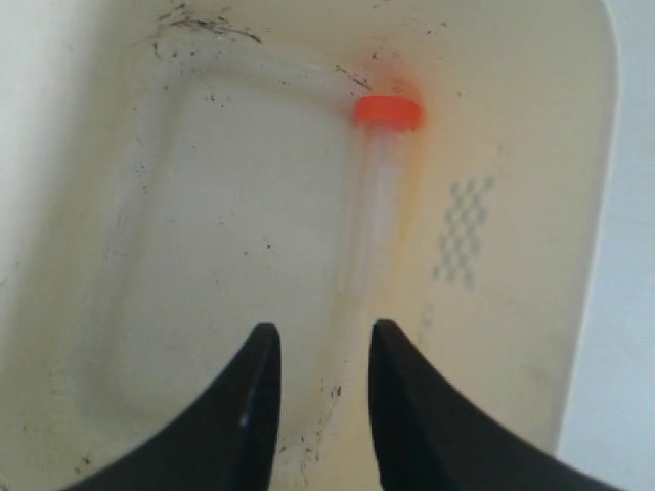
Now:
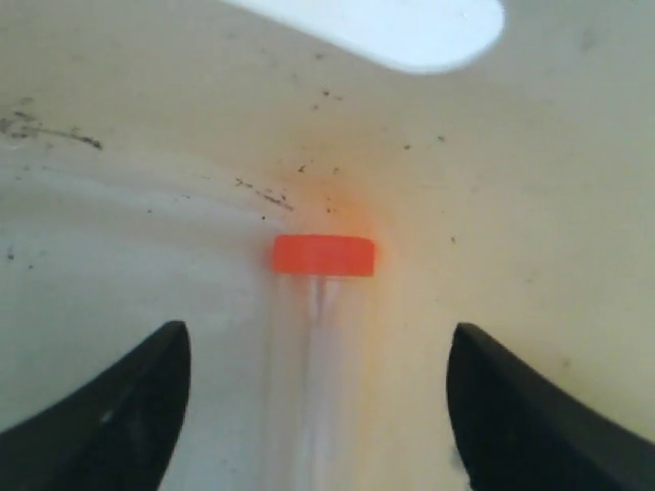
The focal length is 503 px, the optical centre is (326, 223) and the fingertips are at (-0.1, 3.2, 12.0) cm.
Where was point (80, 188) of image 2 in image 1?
[247, 66]
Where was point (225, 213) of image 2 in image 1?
[328, 87]
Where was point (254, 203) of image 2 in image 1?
[346, 83]
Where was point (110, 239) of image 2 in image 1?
[262, 97]
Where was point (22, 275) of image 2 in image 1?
[217, 110]
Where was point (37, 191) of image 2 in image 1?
[226, 66]
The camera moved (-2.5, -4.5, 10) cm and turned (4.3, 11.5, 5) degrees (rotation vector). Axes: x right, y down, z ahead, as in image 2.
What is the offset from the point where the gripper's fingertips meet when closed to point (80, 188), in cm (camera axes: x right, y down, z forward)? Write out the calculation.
In image 1: (247, 66)
Lens distortion: small
With the camera's turn undone = (247, 66) rotated by (-4.3, -11.5, -5) degrees = (129, 111)
Parallax in y = 111 - 188 = -77 px
Pixels from centre = 111 - 223 = -112 px
Depth = (focal length * move down - pixels from centre * move ahead) / parallax = (503 * (-4.5) - (-112) * 10) / (-77) = (-2263.5 - (-1120)) / (-77) = -1143.5 / (-77) = 14.9 cm
Right of the camera = (x - centre x) * depth / focal length = (80 - 326) * 14.9 / 503 = -7.3 cm
Down from the camera = (y - centre y) * depth / focal length = (188 - 223) * 14.9 / 503 = -1.0 cm
From the fingertips = (right, down, depth) - fingertips = (-7.3, -1.0, 14.9) - (-0.1, 3.2, 12.0) = (-7.2, -4.2, 2.9) cm
Between the fingers? no
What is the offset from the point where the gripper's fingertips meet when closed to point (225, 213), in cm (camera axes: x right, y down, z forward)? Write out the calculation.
In image 1: (328, 87)
Lens distortion: small
With the camera's turn undone = (328, 87) rotated by (-4.3, -11.5, -5) degrees = (216, 129)
Parallax in y = 129 - 213 = -84 px
Pixels from centre = 129 - 223 = -94 px
Depth = (focal length * move down - pixels from centre * move ahead) / parallax = (503 * (-4.5) - (-94) * 10) / (-84) = (-2263.5 - (-940)) / (-84) = -1323.5 / (-84) = 15.8 cm
Right of the camera = (x - centre x) * depth / focal length = (225 - 326) * 15.8 / 503 = -3.2 cm
Down from the camera = (y - centre y) * depth / focal length = (213 - 223) * 15.8 / 503 = -0.3 cm
From the fingertips = (right, down, depth) - fingertips = (-3.2, -0.3, 15.8) - (-0.1, 3.2, 12.0) = (-3.1, -3.5, 3.8) cm
Between the fingers? no
